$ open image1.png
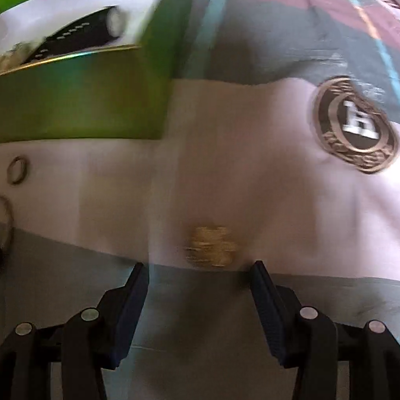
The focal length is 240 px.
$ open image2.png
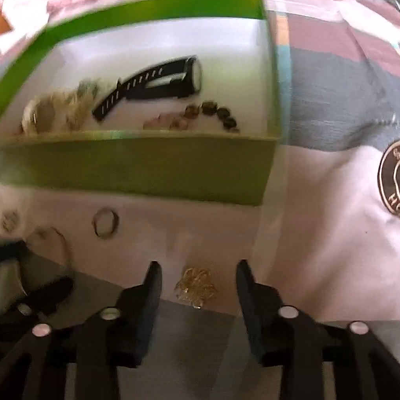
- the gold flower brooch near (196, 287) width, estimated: 1 inch
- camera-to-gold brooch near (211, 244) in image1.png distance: 5 inches
